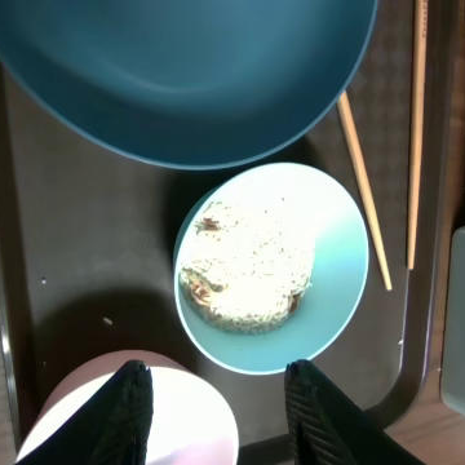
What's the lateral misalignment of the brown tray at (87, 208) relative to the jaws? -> left 7.1 cm
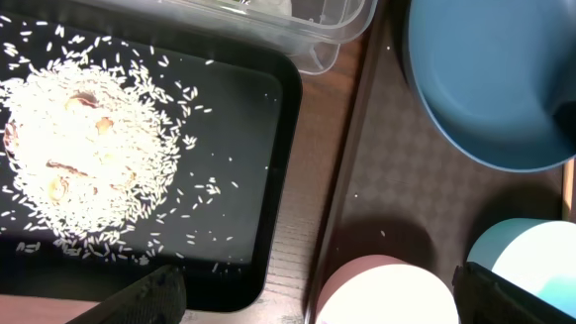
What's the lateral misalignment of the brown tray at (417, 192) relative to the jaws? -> right 8.9 cm
